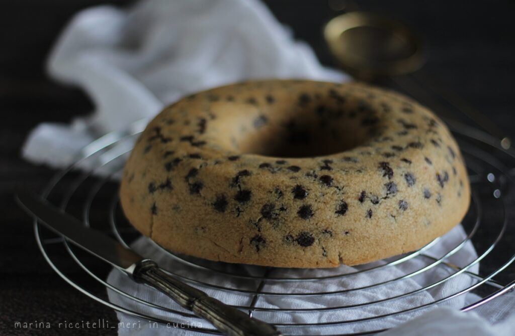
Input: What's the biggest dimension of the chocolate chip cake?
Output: 0.235 meters.
